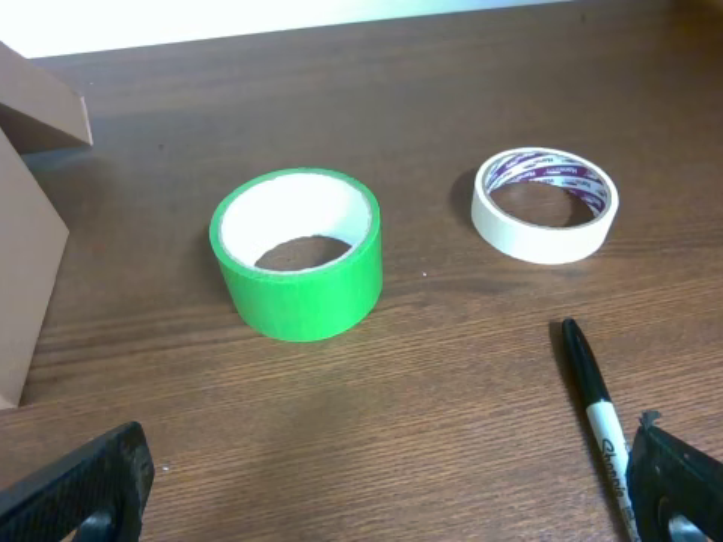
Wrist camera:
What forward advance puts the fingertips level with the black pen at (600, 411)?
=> 10.6 cm ahead.
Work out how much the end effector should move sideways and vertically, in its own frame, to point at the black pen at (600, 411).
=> You'd move 9.6 cm right and 8.2 cm down.
